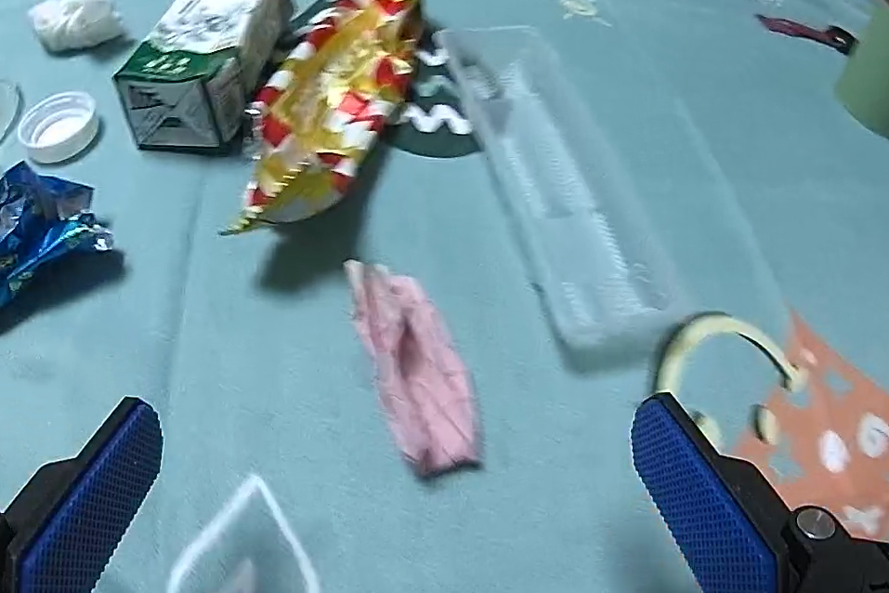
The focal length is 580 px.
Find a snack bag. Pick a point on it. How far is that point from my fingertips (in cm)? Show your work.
Where the fingertips would meet: pixel (401, 406), depth ≈ 12.9 cm
Snack bag: pixel (328, 102), depth ≈ 24.0 cm
Forward = object depth − fingertip depth = 24.0 − 12.9 = 11.1 cm
Right of the fingertips ≈ -3.0 cm
Down from the fingertips ≈ -9.9 cm
Total distance = √(forward² + right² + down²) = √(11.1² + (-3.0)² + (-9.9)²) = 15.2 cm
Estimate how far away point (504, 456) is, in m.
0.162
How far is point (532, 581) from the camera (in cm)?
13.8
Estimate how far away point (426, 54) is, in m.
0.290
